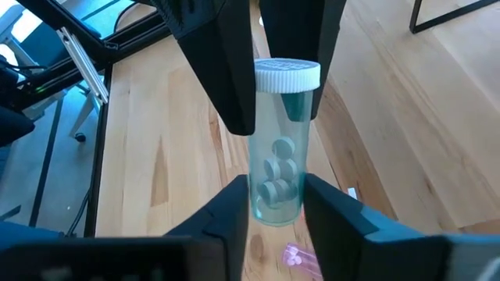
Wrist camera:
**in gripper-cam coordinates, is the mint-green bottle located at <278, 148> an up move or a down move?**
up

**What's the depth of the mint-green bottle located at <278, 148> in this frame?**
9.4cm

